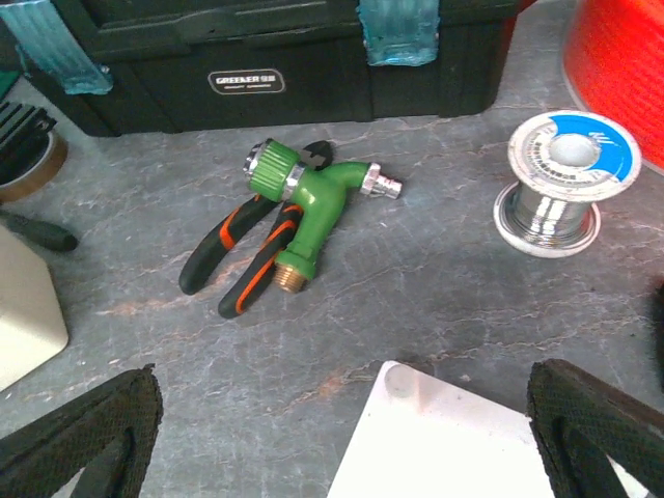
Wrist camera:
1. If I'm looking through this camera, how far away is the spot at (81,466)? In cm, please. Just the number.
7.0
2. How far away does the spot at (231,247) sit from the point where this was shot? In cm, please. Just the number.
29.8
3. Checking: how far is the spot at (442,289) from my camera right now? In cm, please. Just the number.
25.5
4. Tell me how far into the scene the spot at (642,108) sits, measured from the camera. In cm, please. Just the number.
25.4
